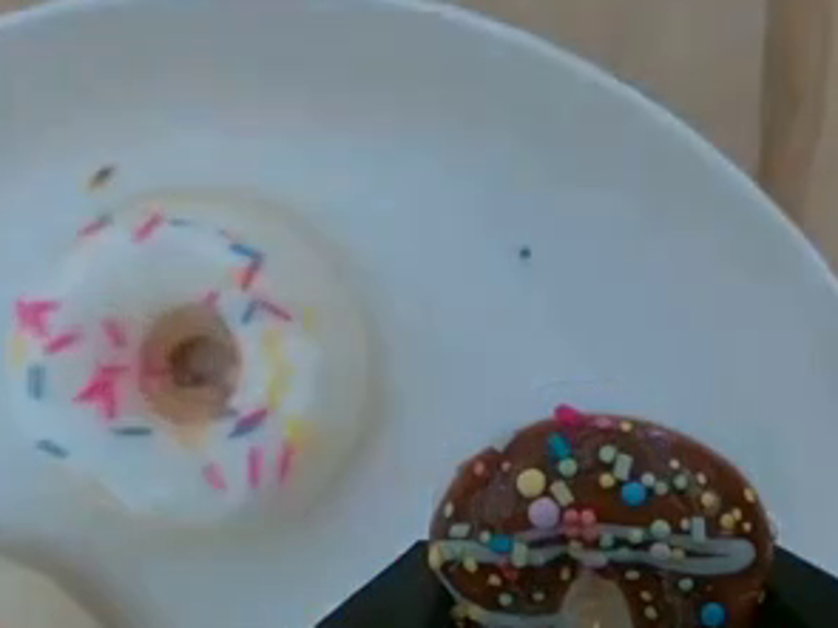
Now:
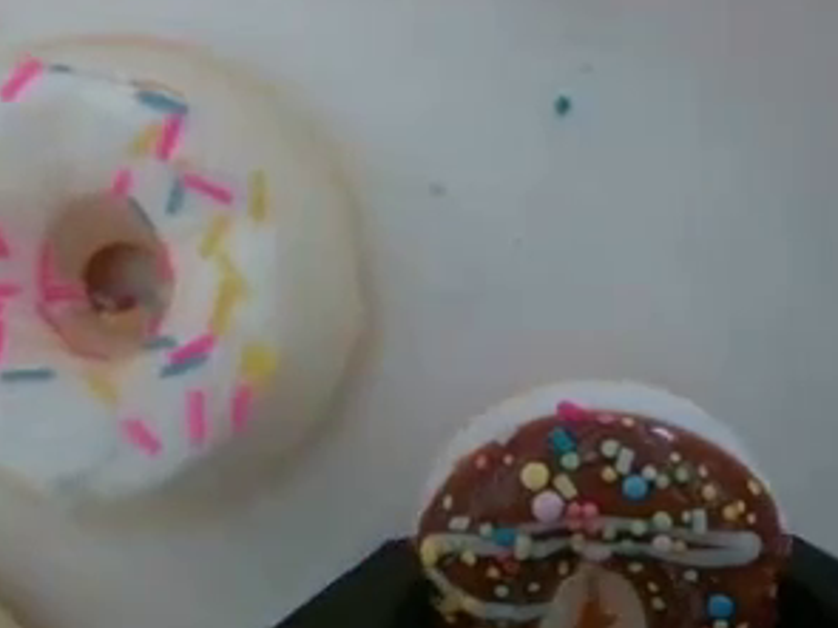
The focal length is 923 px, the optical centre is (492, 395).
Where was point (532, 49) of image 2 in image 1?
[504, 212]
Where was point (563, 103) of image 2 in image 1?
[524, 251]
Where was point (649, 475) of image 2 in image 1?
moved
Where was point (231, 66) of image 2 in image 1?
[286, 213]
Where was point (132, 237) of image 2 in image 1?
[206, 333]
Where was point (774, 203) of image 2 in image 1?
[674, 330]
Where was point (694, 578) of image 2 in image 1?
moved
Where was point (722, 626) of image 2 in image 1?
moved
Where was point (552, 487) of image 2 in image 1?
moved
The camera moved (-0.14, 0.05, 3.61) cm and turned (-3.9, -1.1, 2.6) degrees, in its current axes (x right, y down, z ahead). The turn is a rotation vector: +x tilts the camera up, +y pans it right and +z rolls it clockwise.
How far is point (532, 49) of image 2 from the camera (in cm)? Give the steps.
In image 1: (504, 212)
Lens distortion: small
Without the rotation = (504, 212) rotated by (3.9, 1.1, -2.6) degrees = (512, 145)
Parallax in y = 145 − 49 = 96 px
Pixels from centre = 145 − 395 = -250 px
Depth = (focal length × move down − pixels from centre × move ahead) / parallax = (923 × 0.05 − (-250) × 3.61) / 96 = (46.15 − (-902.5)) / 96 = 948.65 / 96 = 9.9 cm
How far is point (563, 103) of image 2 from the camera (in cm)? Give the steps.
In image 1: (524, 251)
Lens distortion: small
Without the rotation = (524, 251) rotated by (3.9, 1.1, -2.6) degrees = (534, 184)
Parallax in y = 184 − 103 = 81 px
Pixels from centre = 184 − 395 = -211 px
Depth = (focal length × move down − pixels from centre × move ahead) / parallax = (923 × 0.05 − (-211) × 3.61) / 81 = (46.15 − (-761.71)) / 81 = 807.86 / 81 = 10.0 cm
